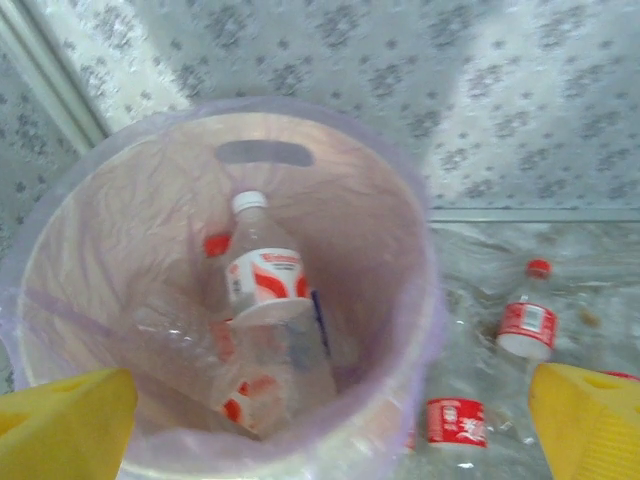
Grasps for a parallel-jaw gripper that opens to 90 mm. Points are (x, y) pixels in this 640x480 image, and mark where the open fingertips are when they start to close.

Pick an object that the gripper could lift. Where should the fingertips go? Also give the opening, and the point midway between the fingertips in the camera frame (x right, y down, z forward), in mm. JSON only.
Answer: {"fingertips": [[501, 299], [557, 330]], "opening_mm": 75, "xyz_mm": [267, 97, 510]}

